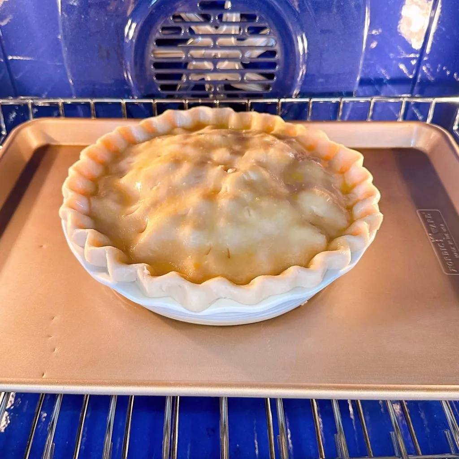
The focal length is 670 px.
Tell me the actual length of the unbaked pie at (x=218, y=205). A rough figure will do. Say it as you would aloud. Two hundred sixty-nine millimetres
How far is the unbaked pie at (x=218, y=205) from me, looking through this camera? A rough figure will do. Say it as you would aloud. Five hundred fifty-four millimetres
